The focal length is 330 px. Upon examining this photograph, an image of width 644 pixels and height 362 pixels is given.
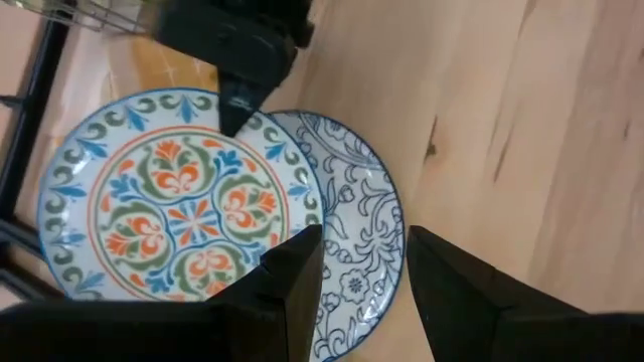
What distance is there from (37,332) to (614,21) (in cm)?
32.5

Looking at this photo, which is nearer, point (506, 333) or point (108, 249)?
point (506, 333)

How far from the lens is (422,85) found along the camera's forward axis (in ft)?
0.88

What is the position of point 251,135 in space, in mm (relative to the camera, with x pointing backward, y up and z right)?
(-246, 37, -55)

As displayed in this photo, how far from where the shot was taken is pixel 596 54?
0.23m

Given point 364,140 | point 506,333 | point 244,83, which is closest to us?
point 506,333

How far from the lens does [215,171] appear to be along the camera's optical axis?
252mm

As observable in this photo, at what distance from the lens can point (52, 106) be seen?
0.46 meters

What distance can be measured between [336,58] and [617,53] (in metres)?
0.21

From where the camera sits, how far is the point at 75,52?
0.46 m

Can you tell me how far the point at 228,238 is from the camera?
0.863ft

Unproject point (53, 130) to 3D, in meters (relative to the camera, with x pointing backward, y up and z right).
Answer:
(-0.452, 0.076, -0.380)

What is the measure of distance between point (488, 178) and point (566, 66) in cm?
9.5

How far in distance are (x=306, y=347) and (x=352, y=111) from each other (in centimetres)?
23.1

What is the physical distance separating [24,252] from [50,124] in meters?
0.18

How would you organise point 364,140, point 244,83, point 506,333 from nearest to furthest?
point 506,333 < point 244,83 < point 364,140

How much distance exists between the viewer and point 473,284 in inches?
2.61

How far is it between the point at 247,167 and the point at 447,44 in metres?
0.19

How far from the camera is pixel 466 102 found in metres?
0.25

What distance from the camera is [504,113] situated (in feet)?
0.79

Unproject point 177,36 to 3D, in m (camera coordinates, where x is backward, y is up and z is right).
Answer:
(-0.129, 0.059, -0.059)

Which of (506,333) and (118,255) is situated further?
(118,255)

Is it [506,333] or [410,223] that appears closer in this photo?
[506,333]
